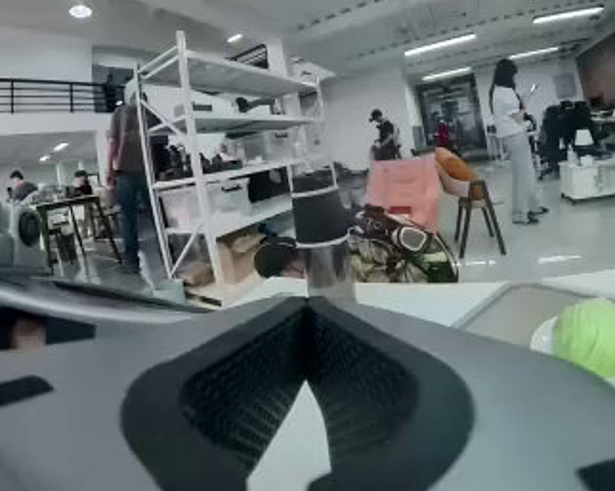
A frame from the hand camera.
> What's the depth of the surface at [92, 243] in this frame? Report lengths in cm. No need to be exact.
373
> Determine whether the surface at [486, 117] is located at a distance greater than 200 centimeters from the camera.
Yes
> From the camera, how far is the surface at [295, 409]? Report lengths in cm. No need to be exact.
35
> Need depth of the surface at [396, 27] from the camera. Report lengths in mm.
3606
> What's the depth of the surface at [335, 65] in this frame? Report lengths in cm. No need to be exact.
435
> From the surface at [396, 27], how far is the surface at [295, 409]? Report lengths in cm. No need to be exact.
509
